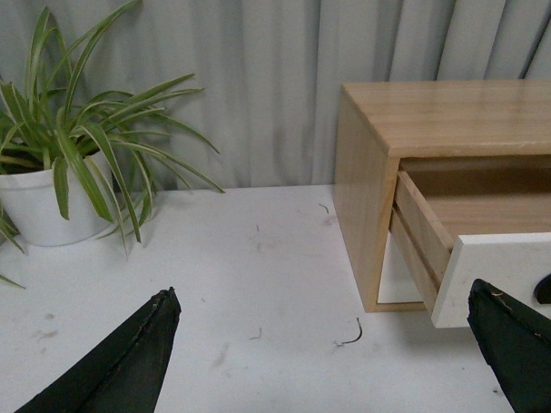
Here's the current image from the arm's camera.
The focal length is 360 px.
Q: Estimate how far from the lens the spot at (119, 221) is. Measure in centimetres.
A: 52.9cm.
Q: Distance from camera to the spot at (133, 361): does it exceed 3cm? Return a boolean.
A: true
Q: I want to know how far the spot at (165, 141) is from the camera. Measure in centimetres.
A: Depth: 63.7cm.
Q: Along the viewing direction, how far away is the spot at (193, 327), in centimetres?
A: It's 41.9cm away.
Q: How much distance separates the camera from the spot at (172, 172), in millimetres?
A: Its depth is about 682mm.
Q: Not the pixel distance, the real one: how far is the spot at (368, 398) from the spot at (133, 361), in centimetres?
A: They're about 32.4cm apart.
